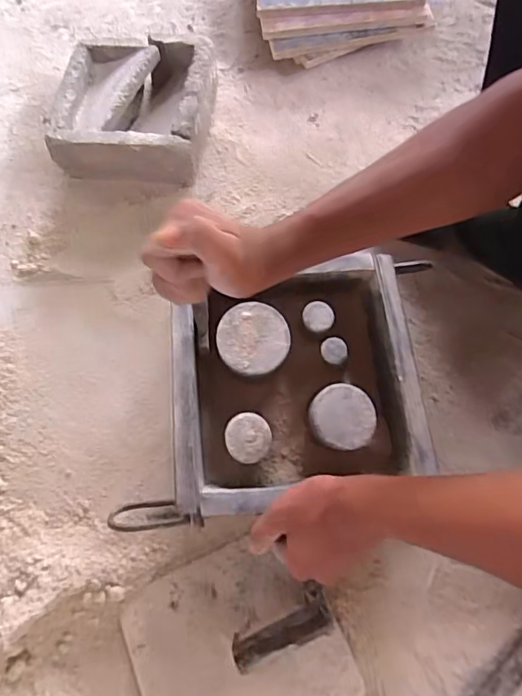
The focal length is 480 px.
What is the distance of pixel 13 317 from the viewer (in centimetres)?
62.1

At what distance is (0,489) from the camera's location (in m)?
0.588

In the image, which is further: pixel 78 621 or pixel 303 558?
pixel 78 621

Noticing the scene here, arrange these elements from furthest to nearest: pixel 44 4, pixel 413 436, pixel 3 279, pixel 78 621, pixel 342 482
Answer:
pixel 44 4, pixel 3 279, pixel 78 621, pixel 413 436, pixel 342 482

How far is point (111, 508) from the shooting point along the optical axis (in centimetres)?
58.7

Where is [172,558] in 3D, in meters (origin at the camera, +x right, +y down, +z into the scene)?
(-0.103, 0.214, 0.585)

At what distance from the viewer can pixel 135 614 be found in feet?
1.875

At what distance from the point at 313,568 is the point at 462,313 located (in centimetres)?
36.3

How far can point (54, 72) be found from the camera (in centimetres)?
69.6

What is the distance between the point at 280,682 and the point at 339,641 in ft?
0.225

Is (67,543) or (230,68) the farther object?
(230,68)

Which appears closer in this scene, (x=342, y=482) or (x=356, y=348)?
(x=342, y=482)

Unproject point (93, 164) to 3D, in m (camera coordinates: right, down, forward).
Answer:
(-0.243, -0.269, 0.634)

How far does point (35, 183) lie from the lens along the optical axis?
664mm

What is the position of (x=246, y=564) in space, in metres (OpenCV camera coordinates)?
(-0.022, 0.214, 0.583)

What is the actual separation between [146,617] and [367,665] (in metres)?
0.223

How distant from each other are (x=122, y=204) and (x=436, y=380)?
473 millimetres

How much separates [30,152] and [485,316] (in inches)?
27.10

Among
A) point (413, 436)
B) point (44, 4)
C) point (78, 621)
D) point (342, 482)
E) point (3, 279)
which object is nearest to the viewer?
point (342, 482)

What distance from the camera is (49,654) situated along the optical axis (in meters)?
0.558

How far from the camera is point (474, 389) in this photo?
2.073 ft

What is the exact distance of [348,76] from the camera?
0.715 meters

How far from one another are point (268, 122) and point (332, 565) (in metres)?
0.581
